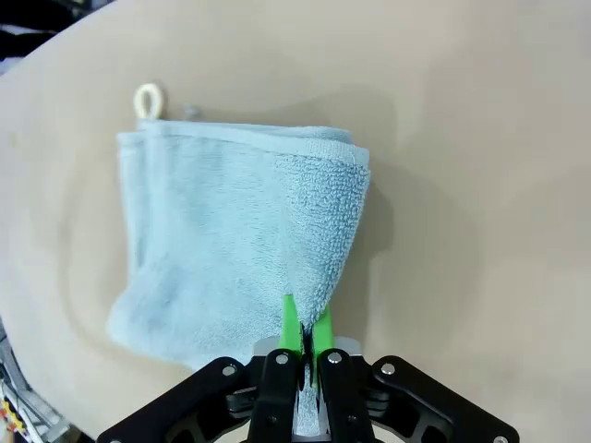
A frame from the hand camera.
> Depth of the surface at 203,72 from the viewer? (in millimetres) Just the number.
199
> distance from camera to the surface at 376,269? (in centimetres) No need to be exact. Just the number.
19
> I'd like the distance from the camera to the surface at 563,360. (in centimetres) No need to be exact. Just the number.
16
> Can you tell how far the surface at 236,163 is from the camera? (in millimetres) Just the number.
182
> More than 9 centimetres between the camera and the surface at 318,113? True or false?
True.
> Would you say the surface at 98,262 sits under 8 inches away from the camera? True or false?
False.
